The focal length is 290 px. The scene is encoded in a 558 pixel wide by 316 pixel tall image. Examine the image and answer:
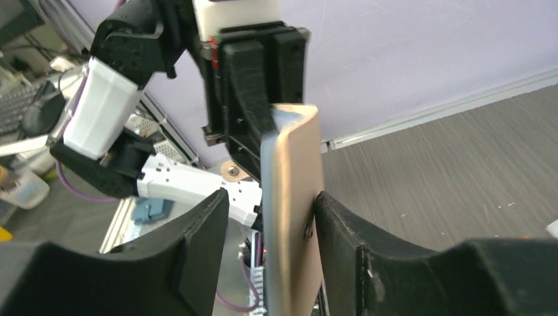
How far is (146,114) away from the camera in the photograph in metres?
0.69

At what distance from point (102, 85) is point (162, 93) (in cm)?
38.5

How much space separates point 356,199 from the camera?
58.0 centimetres

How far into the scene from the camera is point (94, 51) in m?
0.28

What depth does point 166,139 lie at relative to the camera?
0.77m

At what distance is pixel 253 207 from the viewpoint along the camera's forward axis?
0.46 m

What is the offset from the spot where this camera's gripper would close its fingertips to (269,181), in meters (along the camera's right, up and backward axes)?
(0.001, 0.010, 0.032)

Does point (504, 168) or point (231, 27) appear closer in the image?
point (231, 27)

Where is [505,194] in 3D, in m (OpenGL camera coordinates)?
(0.390, -0.056, -0.476)

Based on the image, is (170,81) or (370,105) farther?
(370,105)

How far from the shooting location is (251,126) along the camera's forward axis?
19.2 cm

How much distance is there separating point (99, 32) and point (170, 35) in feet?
0.22

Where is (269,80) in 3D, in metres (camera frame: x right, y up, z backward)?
(-0.004, 0.059, -0.208)

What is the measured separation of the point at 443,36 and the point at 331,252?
0.67m

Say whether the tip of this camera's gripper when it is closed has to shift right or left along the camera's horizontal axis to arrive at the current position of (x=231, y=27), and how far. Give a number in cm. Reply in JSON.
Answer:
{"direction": "left", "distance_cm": 2.5}

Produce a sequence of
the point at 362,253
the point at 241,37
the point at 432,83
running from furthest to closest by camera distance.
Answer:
the point at 432,83, the point at 241,37, the point at 362,253

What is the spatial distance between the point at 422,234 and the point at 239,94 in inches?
17.38

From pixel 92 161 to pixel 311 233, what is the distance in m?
0.38

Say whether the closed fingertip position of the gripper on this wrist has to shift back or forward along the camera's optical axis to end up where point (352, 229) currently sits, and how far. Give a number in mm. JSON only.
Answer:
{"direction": "back", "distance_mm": 59}

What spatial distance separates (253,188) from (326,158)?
271 mm

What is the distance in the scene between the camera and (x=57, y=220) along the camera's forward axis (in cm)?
257.3

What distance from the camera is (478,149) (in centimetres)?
55.1

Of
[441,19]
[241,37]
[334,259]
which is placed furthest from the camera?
[441,19]

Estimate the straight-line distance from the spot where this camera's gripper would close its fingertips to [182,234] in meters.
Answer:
0.07

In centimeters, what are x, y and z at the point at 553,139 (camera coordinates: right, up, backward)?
(50.1, 4.0, -50.8)

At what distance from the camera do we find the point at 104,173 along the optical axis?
407 mm
